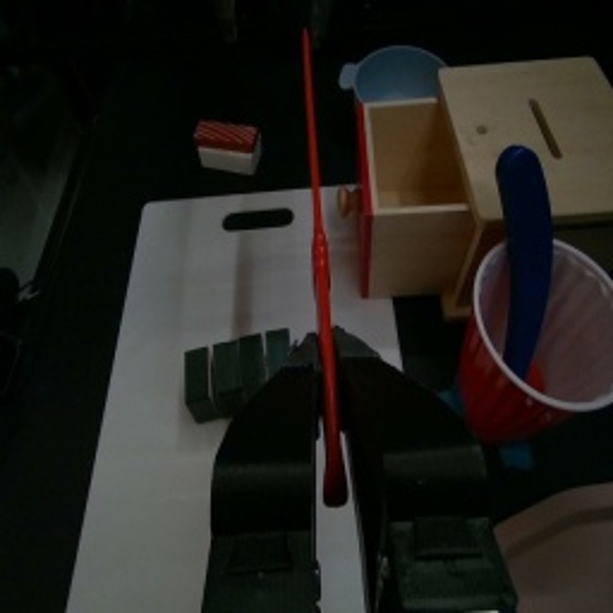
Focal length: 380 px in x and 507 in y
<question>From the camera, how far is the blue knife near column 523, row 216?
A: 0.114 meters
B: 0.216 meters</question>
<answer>B</answer>
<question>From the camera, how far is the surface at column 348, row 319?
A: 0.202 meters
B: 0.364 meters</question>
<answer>B</answer>
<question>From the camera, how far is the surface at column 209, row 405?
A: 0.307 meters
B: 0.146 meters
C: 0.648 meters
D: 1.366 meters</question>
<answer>A</answer>
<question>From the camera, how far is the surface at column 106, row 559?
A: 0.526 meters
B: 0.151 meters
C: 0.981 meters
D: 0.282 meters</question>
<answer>D</answer>
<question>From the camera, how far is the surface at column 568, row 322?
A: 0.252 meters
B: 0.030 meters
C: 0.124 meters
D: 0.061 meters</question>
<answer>A</answer>
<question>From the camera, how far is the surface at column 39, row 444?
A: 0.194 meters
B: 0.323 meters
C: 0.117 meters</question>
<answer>B</answer>
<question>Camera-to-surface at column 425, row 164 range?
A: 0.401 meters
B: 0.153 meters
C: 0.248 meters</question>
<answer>A</answer>
